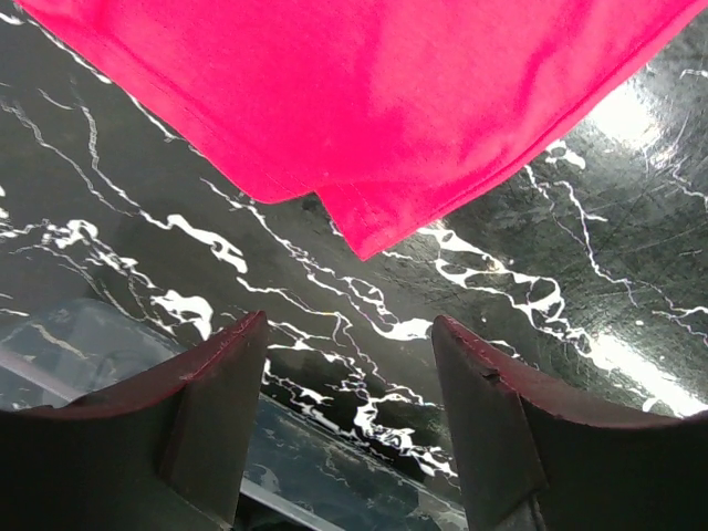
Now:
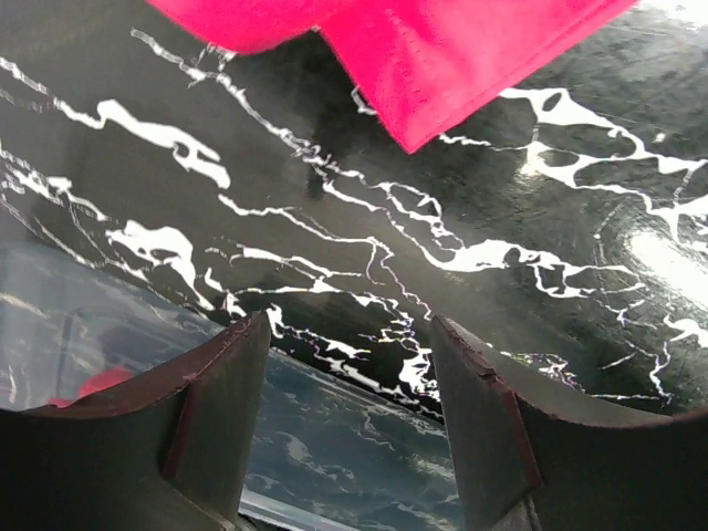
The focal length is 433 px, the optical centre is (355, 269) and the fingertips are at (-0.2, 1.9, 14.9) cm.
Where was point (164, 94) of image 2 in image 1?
[213, 214]
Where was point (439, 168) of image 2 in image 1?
[382, 270]
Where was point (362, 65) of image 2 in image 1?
[336, 210]
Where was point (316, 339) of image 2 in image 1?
[293, 386]
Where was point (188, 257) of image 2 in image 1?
[208, 318]
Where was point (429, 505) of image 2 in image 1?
[382, 522]
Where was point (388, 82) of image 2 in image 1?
[351, 220]
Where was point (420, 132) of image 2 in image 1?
[369, 249]
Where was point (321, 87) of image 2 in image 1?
[311, 219]
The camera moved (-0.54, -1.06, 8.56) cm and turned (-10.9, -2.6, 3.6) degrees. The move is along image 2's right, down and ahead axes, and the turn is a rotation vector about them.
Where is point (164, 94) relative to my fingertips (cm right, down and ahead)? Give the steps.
Same point in image 1: (213, 214)
Lens distortion: small
With the camera's turn undone = (213, 214) rotated by (10.9, 2.6, -3.6) degrees = (223, 137)
Disparity in x = 223 - 164 = 59 px
Pixels from centre = 223 - 355 = -132 px
Depth = (focal length × move right - pixels from centre × move ahead) / disparity = (433 × (-0.54) - (-132) × 8.56) / 59 = (-233.82 - (-1129.92)) / 59 = 896.1 / 59 = 15.2 cm
Right of the camera = (x - centre x) × depth / focal length = (164 - 355) × 15.2 / 433 = -6.7 cm
Down from the camera = (y - centre y) × depth / focal length = (94 - 269) × 15.2 / 433 = -6.1 cm
From the fingertips = (right, down, depth) - fingertips = (-6.7, -6.1, 15.2) - (-0.2, 1.9, 14.9) = (-6.5, -8.0, 0.3) cm
Between the fingers? no
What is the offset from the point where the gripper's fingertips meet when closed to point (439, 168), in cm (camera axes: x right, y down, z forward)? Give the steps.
Same point in image 1: (382, 270)
Lens distortion: small
With the camera's turn undone = (382, 270) rotated by (10.9, 2.6, -3.6) degrees = (400, 184)
Disparity in x = 400 - 439 = -39 px
Pixels from centre = 400 - 355 = 45 px
Depth = (focal length × move right - pixels from centre × move ahead) / disparity = (433 × (-0.54) - 45 × 8.56) / (-39) = (-233.82 - 385.2) / (-39) = -619.02 / (-39) = 15.9 cm
Right of the camera = (x - centre x) × depth / focal length = (439 - 355) × 15.9 / 433 = 3.1 cm
Down from the camera = (y - centre y) × depth / focal length = (168 - 269) × 15.9 / 433 = -3.7 cm
From the fingertips = (right, down, depth) - fingertips = (3.1, -3.7, 15.9) - (-0.2, 1.9, 14.9) = (3.3, -5.6, 1.0) cm
Between the fingers? no
